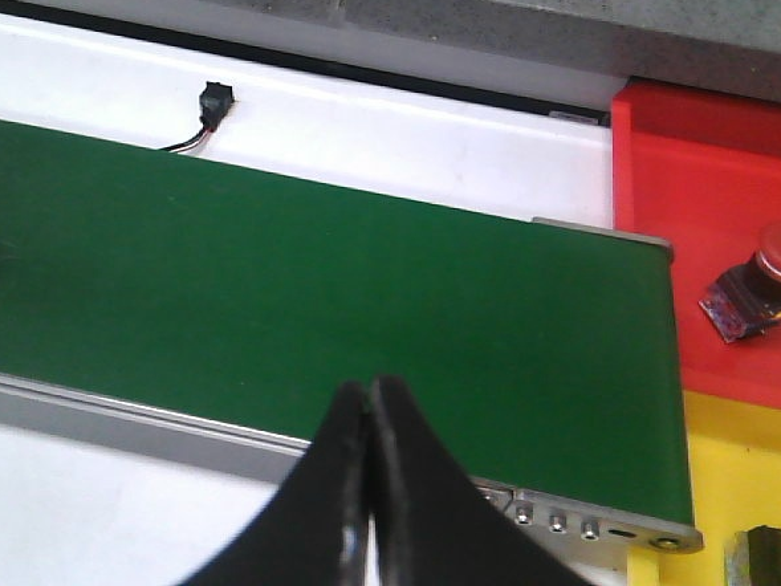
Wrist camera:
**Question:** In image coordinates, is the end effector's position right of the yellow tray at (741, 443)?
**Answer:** no

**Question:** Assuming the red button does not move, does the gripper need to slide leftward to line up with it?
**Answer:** no

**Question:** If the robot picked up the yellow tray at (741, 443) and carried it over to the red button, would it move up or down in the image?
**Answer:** up

